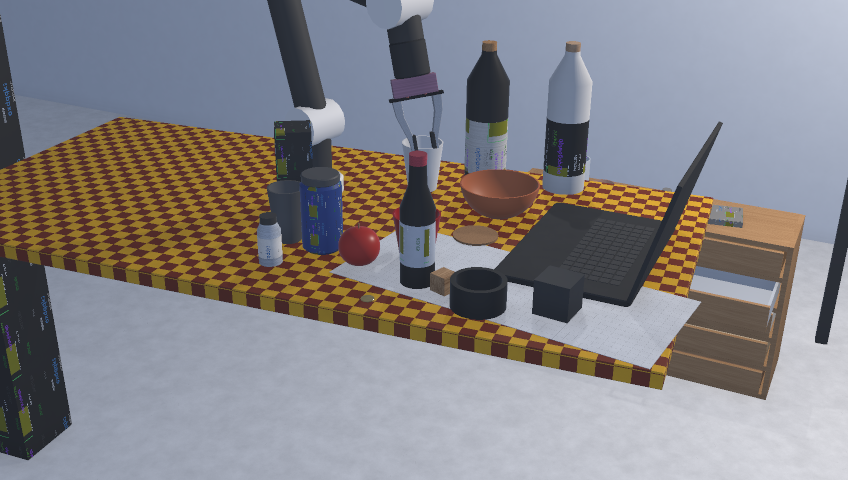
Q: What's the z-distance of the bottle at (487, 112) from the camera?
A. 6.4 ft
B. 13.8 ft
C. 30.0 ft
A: A. 6.4 ft
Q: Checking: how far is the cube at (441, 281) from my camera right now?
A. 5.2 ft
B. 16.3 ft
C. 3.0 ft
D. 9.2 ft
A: A. 5.2 ft
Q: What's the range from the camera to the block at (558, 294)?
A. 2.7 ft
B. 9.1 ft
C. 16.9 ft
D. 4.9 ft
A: D. 4.9 ft
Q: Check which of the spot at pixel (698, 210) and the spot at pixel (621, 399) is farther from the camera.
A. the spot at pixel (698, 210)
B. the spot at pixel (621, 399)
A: B. the spot at pixel (621, 399)
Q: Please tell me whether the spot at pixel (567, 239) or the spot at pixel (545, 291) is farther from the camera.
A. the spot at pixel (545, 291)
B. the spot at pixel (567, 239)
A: B. the spot at pixel (567, 239)
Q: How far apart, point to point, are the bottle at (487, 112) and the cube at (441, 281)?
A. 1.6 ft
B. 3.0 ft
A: A. 1.6 ft
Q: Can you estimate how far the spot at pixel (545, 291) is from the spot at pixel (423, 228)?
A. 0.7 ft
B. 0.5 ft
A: A. 0.7 ft
